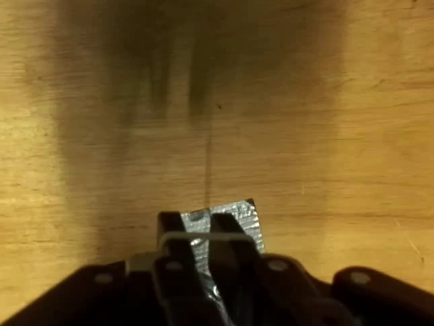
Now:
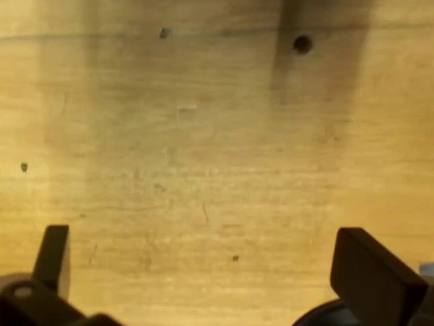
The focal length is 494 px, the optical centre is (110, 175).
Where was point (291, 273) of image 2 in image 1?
[40, 245]
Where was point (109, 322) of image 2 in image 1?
on the gripper
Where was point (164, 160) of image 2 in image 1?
out of view
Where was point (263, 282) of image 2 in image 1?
[14, 258]
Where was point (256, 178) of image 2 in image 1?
out of view
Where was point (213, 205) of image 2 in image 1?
out of view
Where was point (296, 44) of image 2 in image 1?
out of view
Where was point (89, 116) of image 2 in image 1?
out of view
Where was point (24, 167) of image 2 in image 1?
out of view
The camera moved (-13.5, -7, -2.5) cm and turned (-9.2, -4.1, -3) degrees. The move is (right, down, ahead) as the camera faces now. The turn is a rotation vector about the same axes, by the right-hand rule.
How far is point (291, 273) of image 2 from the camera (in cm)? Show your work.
Match in image 1: (40, 245)
Lens distortion: small
Corrected for the turn = (40, 245) rotated by (9.2, 4.1, 3) degrees = (75, 162)
Parallax in x = 75 − 291 = -216 px
Pixels from centre = 75 − 110 = -35 px
Depth = (focal length × move right − pixels from centre × move ahead) / parallax = (494 × (-13.5) − (-35) × (-2.5)) / (-216) = (-6669 − 87.5) / (-216) = -6756.5 / (-216) = 31.3 cm
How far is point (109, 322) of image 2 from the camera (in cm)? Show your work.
Match in image 1: it moves with the camera, so can't triangulate
Depth by eye ≈ 9.6 cm
